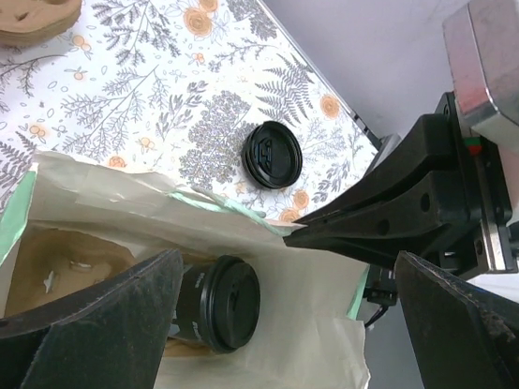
Looking down the gripper's axis, how far ahead of the tips is the close paper bag located at x=301, y=373? Reply in plain English. -> Around 0.5 cm forward.
What side-to-side motion aligns the claw with the close paper bag located at x=301, y=373? Reply in plain English. -> About 0.8 cm right.
